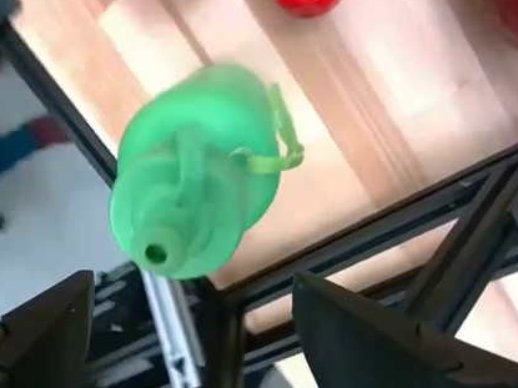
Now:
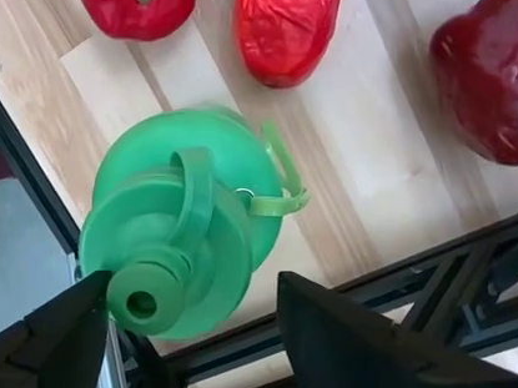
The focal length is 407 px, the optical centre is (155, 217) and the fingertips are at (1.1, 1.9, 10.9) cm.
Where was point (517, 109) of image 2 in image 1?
out of view
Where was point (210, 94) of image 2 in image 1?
[242, 33]
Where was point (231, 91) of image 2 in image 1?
[263, 27]
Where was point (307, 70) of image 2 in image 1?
out of view
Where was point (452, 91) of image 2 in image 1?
out of view
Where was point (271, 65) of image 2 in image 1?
out of view
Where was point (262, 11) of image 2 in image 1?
out of view
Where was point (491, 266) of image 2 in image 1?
out of view
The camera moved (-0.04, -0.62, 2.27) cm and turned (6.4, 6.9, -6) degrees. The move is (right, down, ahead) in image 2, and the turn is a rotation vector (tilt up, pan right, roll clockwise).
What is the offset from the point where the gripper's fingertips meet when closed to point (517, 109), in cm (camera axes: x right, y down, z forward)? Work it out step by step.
Match in image 1: out of view, so can't triangulate
Estimated depth ~ 18.0 cm
Right of the camera ~ 16.2 cm
Down from the camera ~ -4.9 cm
Offset = (right, down, depth) - fingertips = (16.2, -4.9, 18.0) - (1.1, 1.9, 10.9) = (15.1, -6.8, 7.1) cm
Would closing now pinch that exact spot? no
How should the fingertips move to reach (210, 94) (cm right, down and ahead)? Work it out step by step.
Match in image 1: (242, 33)
Lens distortion: small
With the camera's turn undone = (242, 33) rotated by (-6.4, -6.9, 6) degrees = (205, 95)
Shift in x = 205 - 210 = -5 px, too small to triangulate
Estimated depth ~ 26.2 cm
Right of the camera = (x - centre x) * depth / focal length = (210 - 155) * 26.2 / 407 = 3.5 cm
Down from the camera = (y - centre y) * depth / focal length = (94 - 217) * 26.2 / 407 = -7.9 cm
Offset = (right, down, depth) - fingertips = (3.5, -7.9, 26.2) - (1.1, 1.9, 10.9) = (2.4, -9.8, 15.3) cm
Would closing now pinch that exact spot? no
